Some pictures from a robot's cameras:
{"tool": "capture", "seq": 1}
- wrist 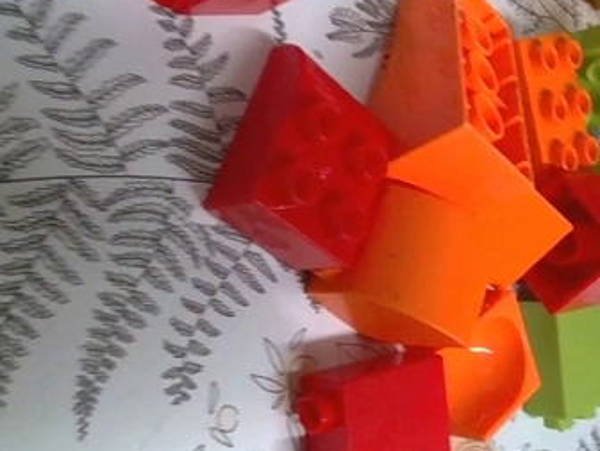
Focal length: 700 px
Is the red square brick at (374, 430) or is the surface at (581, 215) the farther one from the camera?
It's the surface at (581, 215).
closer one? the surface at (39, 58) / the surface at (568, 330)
The surface at (39, 58) is closer to the camera.
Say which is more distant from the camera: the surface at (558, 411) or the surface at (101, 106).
The surface at (558, 411) is deeper.
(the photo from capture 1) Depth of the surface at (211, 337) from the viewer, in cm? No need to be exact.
The depth is 16cm.
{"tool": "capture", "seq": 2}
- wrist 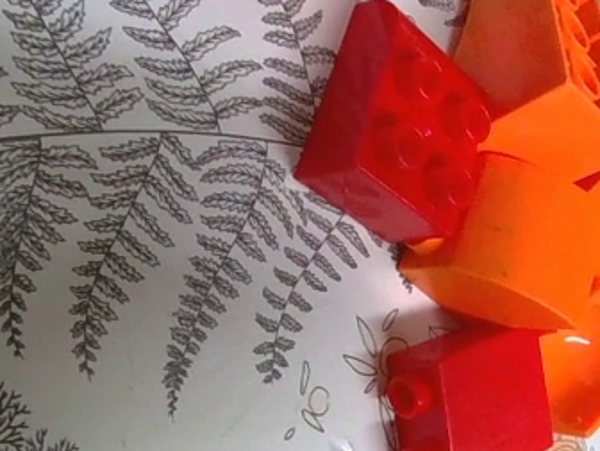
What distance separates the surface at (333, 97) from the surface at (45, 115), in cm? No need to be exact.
6cm or so.
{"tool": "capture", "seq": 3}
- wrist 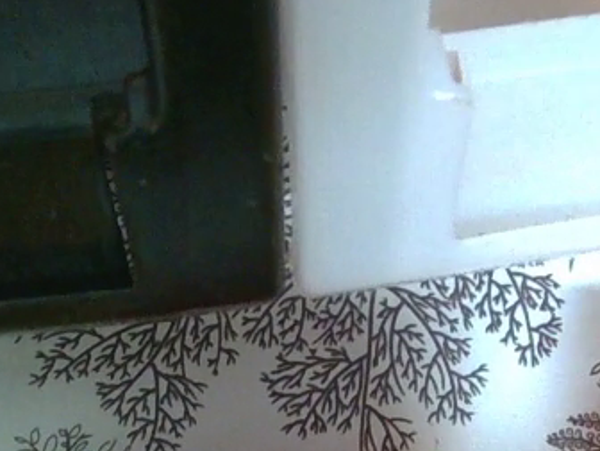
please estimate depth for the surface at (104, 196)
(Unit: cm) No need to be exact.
That's 6cm.
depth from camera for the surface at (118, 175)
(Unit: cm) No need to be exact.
6cm.
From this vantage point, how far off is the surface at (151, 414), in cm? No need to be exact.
10cm or so.
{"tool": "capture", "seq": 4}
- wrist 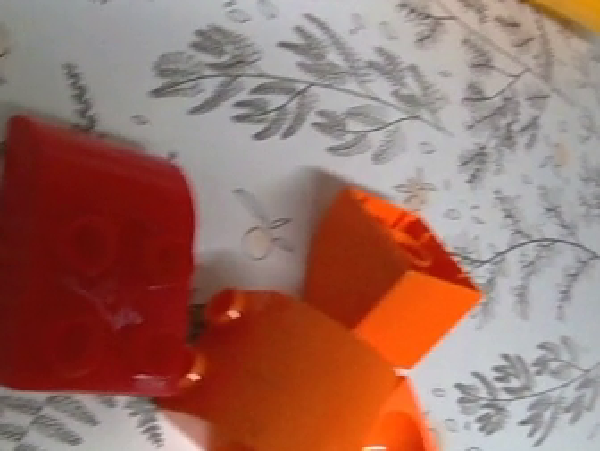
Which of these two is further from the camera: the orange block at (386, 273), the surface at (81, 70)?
The orange block at (386, 273) sits farther back.
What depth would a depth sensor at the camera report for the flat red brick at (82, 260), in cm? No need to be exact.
The flat red brick at (82, 260) sits about 11cm away.
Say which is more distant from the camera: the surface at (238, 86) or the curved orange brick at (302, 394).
I think the surface at (238, 86).
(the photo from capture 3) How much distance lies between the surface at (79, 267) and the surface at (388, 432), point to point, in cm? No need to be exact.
Around 6cm, point to point.
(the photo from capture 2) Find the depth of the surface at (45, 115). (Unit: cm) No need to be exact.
Depth: 12cm.
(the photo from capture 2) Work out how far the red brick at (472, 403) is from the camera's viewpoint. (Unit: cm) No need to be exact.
16cm.
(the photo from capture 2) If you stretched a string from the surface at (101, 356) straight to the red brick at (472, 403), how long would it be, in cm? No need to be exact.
I'd say 8cm.
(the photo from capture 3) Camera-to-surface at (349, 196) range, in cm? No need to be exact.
I'd estimate 6cm.
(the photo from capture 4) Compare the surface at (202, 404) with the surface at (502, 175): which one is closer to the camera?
That would be the surface at (202, 404).
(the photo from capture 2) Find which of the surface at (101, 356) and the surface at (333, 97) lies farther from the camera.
The surface at (333, 97) is further.
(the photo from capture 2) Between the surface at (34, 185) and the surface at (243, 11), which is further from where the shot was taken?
The more distant is the surface at (243, 11).
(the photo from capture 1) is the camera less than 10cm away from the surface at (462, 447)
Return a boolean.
False
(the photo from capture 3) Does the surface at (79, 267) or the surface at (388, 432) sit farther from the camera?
The surface at (388, 432), it's more distant.
